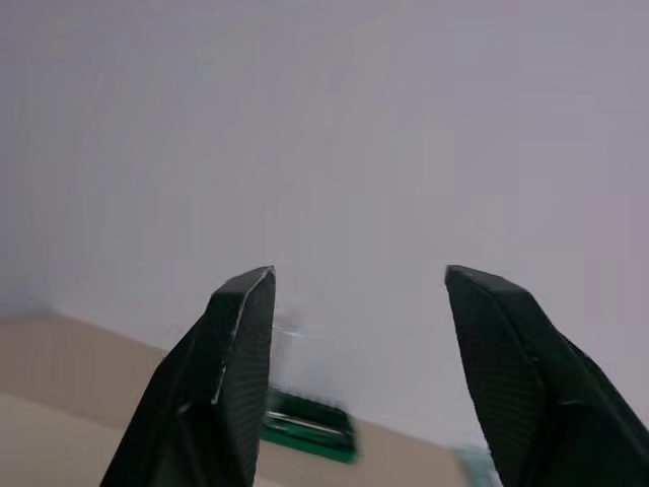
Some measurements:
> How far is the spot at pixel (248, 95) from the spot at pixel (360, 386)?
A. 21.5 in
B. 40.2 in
A.
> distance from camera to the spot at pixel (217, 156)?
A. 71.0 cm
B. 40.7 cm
A.
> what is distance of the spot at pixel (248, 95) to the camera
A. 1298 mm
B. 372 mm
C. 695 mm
C.
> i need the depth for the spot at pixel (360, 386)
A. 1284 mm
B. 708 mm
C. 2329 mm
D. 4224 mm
B.
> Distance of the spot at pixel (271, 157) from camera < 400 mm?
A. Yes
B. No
B.
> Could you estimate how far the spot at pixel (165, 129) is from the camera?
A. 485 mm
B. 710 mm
B.
